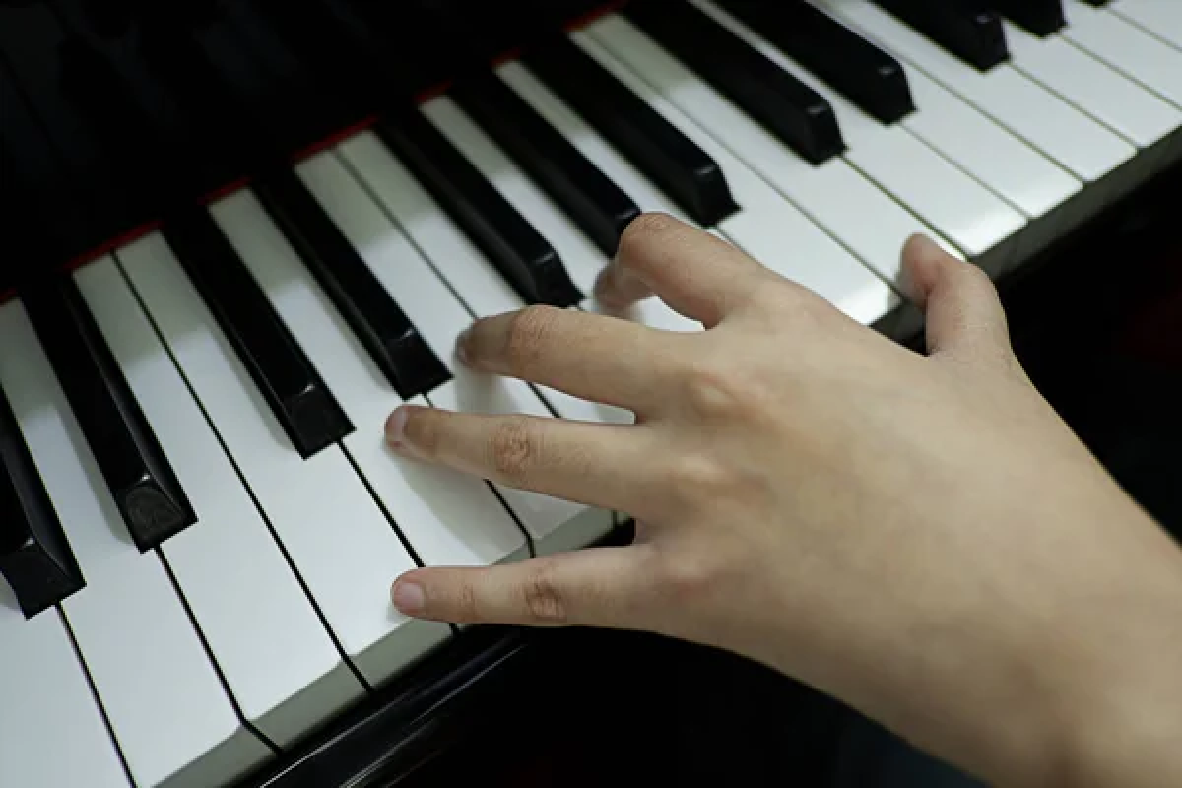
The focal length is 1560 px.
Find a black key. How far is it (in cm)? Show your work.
Pixel: (109, 414)
Opposite edges: (44, 280), (168, 536)
Size in pixels = √((168 − 44)² + (536 − 280)²) = 284 px
Actual size ≈ 7.5 cm
Distance from the camera = focal length × actual size ÷ size in pixels = 1560 × 7.5 ÷ 284 = 41.2 cm
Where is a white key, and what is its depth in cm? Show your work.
Pixel: (225, 542)
Opposite edges: (95, 262), (308, 727)
Size in pixels = √((308 − 95)² + (727 − 262)²) = 511 px
Actual size ≈ 12.7 cm
Distance from the camera = focal length × actual size ÷ size in pixels = 1560 × 12.7 ÷ 511 = 38.8 cm
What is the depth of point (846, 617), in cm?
34.9
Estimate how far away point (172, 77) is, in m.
0.45
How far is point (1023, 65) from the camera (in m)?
0.47
